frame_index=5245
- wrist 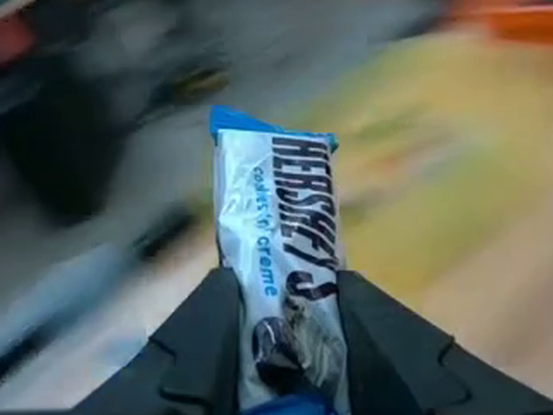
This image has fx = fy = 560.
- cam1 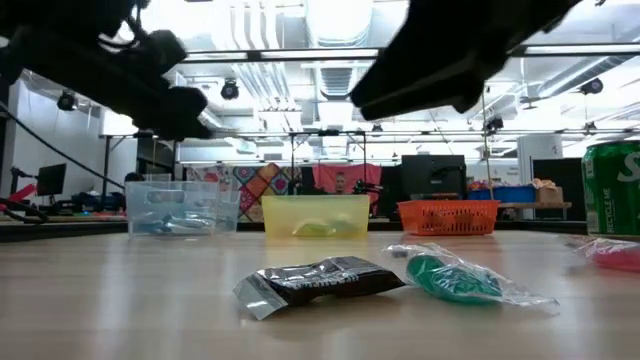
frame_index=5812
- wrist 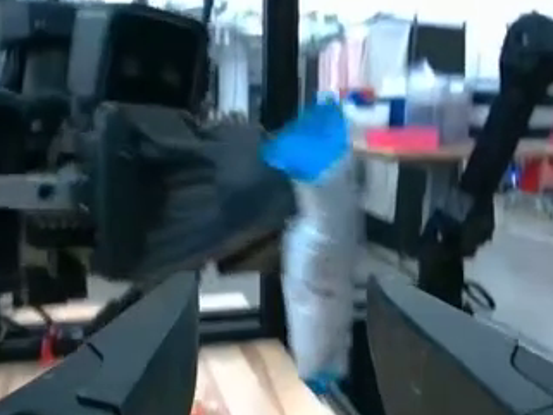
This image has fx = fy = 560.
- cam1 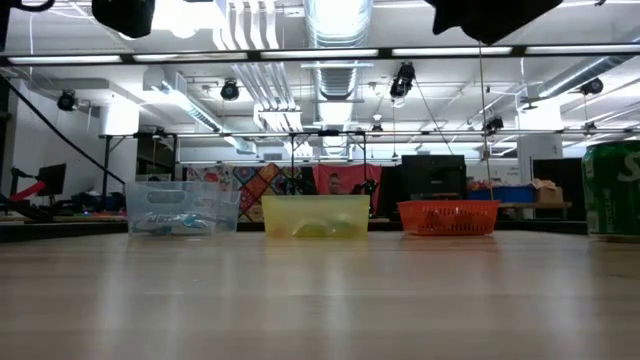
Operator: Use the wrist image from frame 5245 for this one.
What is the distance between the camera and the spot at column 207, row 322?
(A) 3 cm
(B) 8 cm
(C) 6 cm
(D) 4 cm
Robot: (B)
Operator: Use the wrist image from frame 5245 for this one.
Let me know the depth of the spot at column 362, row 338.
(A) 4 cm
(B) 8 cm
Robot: (B)
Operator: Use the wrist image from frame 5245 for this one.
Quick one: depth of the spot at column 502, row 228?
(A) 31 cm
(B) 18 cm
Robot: (A)
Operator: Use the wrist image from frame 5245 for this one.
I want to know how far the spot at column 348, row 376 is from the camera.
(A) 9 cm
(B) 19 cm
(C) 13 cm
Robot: (A)
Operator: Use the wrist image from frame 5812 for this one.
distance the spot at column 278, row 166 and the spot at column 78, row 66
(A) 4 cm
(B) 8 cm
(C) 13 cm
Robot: (C)
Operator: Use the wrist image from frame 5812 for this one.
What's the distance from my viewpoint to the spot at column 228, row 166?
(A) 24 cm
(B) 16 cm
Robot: (B)
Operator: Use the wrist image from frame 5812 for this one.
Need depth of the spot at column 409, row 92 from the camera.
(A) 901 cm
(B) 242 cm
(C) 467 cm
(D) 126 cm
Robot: (B)
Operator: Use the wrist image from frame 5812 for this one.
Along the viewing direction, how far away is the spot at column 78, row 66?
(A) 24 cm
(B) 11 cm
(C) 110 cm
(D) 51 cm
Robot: (A)
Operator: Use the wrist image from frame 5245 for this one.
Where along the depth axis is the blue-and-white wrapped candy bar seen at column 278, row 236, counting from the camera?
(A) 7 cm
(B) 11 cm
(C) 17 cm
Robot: (B)
